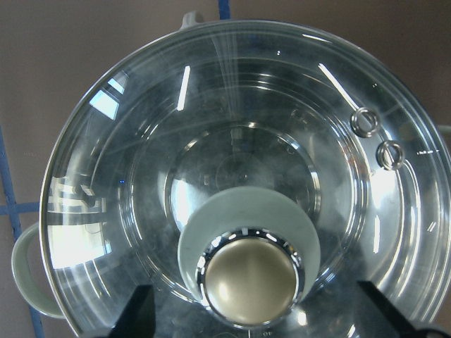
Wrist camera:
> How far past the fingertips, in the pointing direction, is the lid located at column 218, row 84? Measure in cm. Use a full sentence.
Along where the gripper points, the separation between its tips and the lid located at column 218, row 84 is 7.3 centimetres.
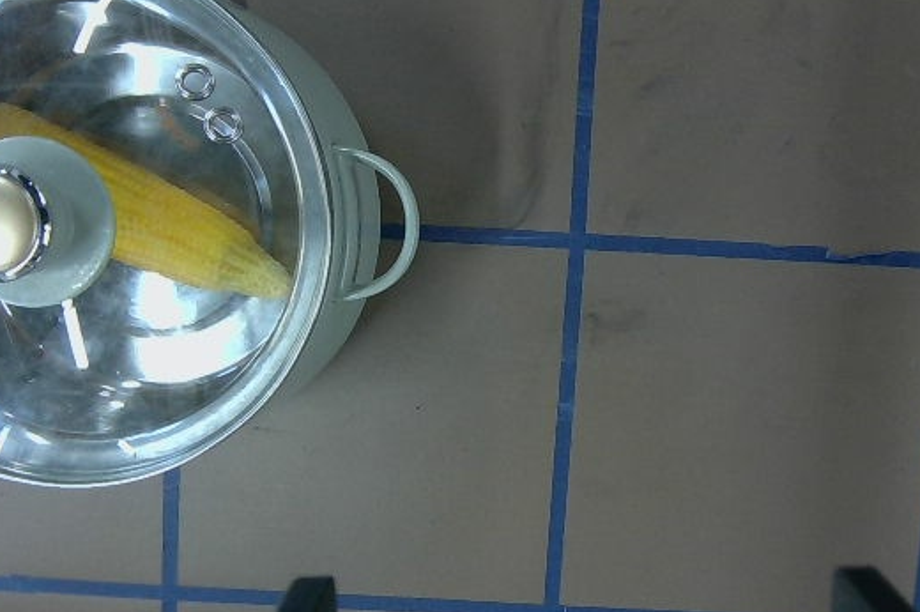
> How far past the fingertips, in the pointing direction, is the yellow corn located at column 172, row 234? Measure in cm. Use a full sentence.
Along where the gripper points, the separation between its tips and the yellow corn located at column 172, row 234 is 25.5 centimetres.
